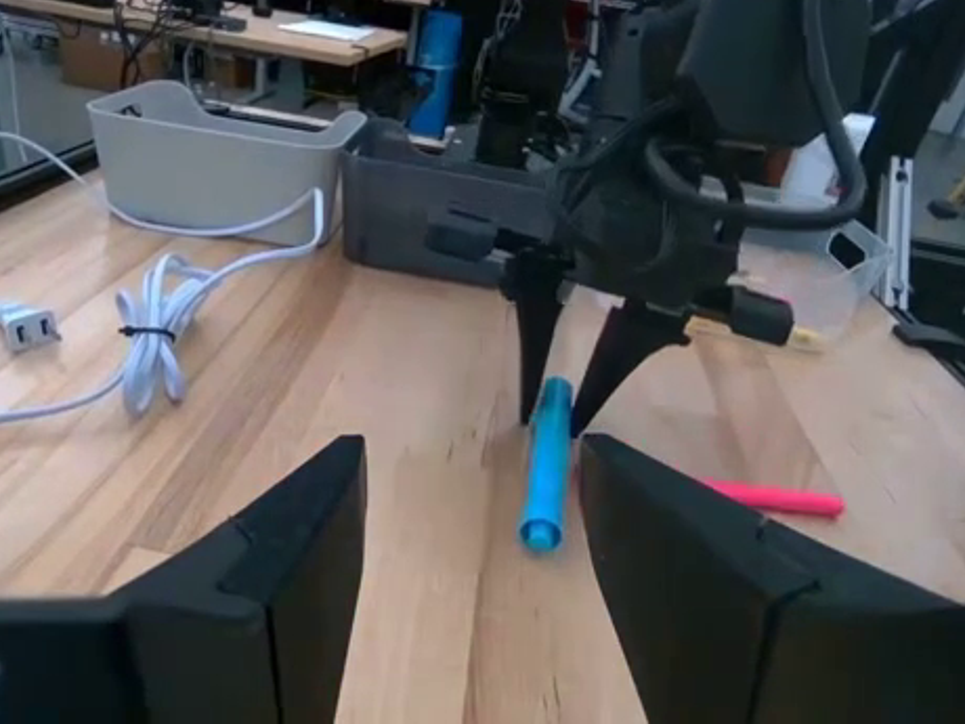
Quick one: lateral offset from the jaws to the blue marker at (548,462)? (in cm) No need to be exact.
My estimate is 5 centimeters right.
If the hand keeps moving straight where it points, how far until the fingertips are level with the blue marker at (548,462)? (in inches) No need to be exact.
Roughly 7 inches ahead of the tips.
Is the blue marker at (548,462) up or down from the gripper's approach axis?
Move down.
